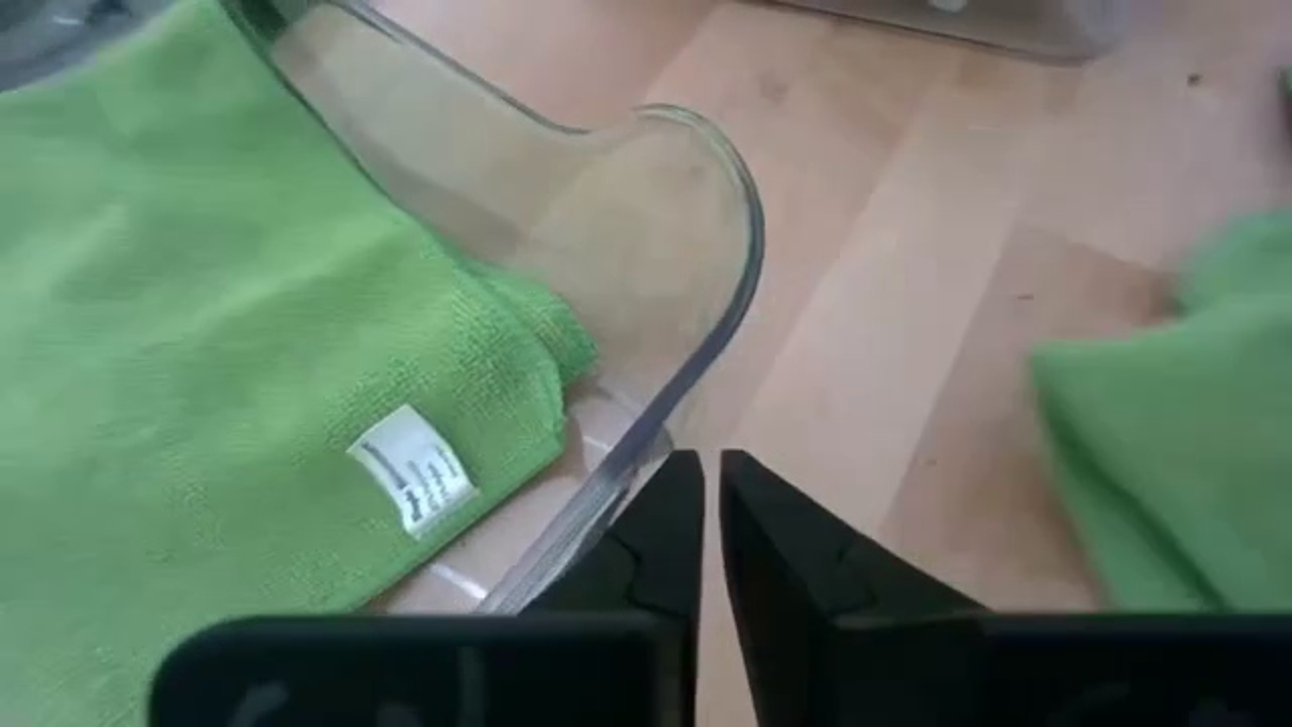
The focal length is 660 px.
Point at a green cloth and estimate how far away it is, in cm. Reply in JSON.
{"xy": [239, 309], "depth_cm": 18.0}
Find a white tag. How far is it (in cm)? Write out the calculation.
Position in the image: (400, 447)
Endpoints: (378, 422), (447, 514)
Span in the image = sqrt((447 - 378)^2 + (514 - 422)^2) = 115 px
Physical span ≈ 3.0 cm
Distance = focal length * physical span / span in the image = 660 * 3.0 / 115 = 17.2 cm
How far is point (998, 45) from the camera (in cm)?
25.0
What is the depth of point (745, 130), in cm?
23.9
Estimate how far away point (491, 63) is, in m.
0.261
